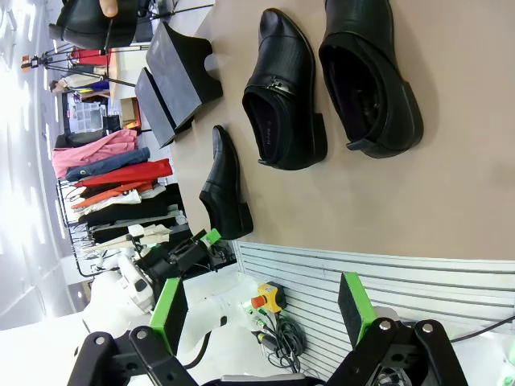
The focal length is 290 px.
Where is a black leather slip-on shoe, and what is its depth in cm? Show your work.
Location: (220, 195)
Endpoints: (203, 187), (239, 179)
Span in the image = √((239 - 203)² + (187 - 179)²) = 37 px
Actual span ≈ 8.6 cm
Distance from the camera = focal length × actual span / span in the image = 290 × 8.6 / 37 = 67.4 cm
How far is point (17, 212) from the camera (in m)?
3.570
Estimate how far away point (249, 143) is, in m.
0.614
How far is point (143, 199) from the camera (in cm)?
203.2
